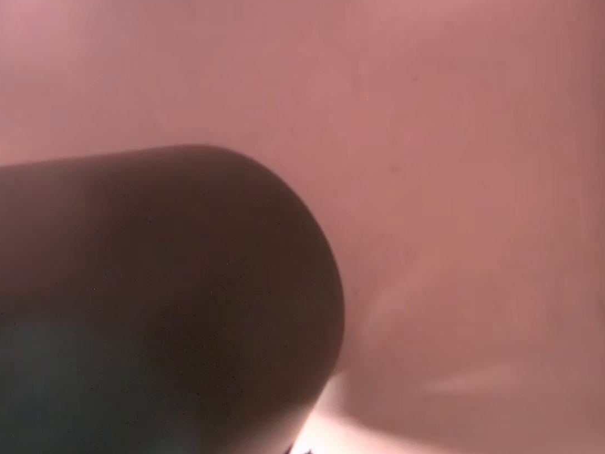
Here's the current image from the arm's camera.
- Is the spot at (552,56) farther from the camera than the spot at (321,386)?
- No
- How distant is the spot at (536,164) from the spot at (171,29)? Answer in a sentence.
- The direct distance between the spot at (171,29) and the spot at (536,164) works out to 8.7 cm.
- how far away is the spot at (135,99) from the camera in this shot
Answer in a sentence.
- From the viewpoint of this photo, the spot at (135,99) is 10.4 cm away.
- Range to the spot at (171,29)? Tell me briefly.
- The spot at (171,29) sits 9.5 cm from the camera.
- Which one is closer to the lens, the spot at (347,265) or the spot at (536,164), in this image? Answer in a sentence.
- Weighing the spot at (347,265) against the spot at (536,164) for camera distance, the nearer is the spot at (536,164).
- Depth estimate for the spot at (336,393), please. Answer in a sentence.
- Measured from the camera, the spot at (336,393) is 10.3 cm away.
- Estimate how far the spot at (135,99) lies from the spot at (336,393) in the physical scene. Answer in a sentence.
- Between the spot at (336,393) and the spot at (135,99), the distance is 9.5 cm.
